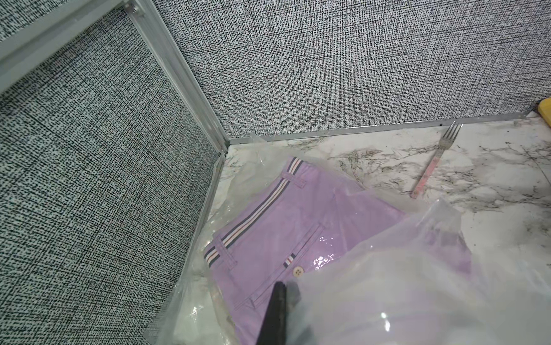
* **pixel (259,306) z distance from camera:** 11 inches
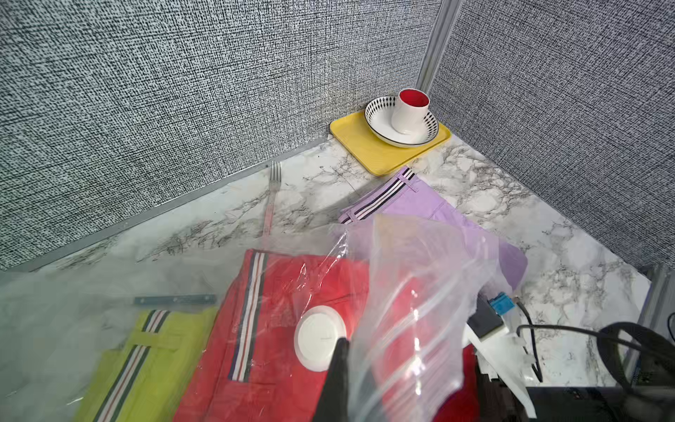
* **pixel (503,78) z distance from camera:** 24 inches
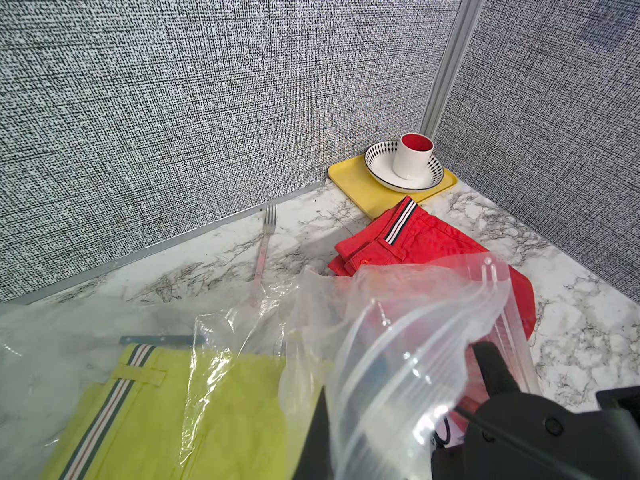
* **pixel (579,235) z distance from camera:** 23 inches
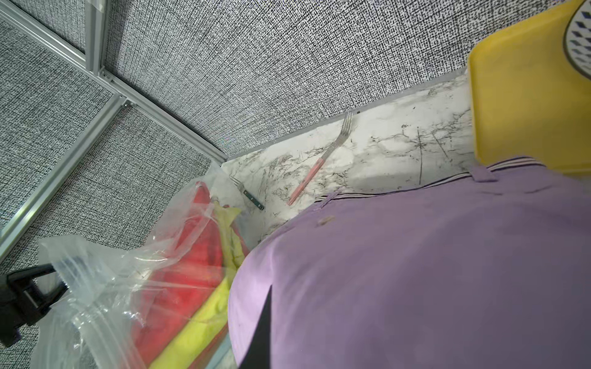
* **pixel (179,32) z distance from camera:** 18 inches
